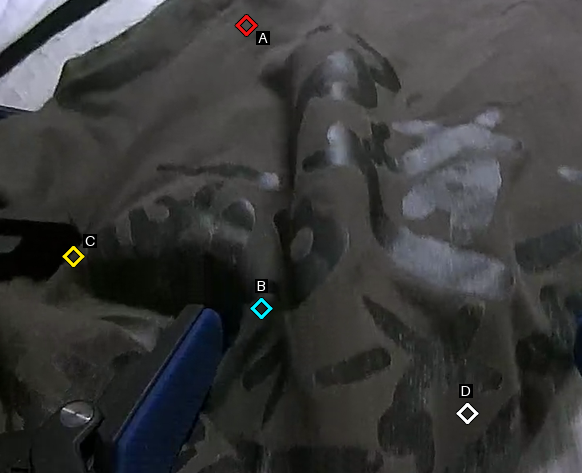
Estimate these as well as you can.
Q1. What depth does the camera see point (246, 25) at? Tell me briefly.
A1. I'd say 0.191 m.

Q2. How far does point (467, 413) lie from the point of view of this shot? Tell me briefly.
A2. Depth: 0.097 m.

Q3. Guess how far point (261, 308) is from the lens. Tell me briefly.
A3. About 0.121 m from the camera.

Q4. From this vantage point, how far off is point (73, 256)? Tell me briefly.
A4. Its depth is about 0.136 m.

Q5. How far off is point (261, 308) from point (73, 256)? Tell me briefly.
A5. They're about 0.060 m apart.

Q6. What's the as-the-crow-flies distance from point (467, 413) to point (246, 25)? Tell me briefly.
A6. Roughly 0.166 m in a straight line.

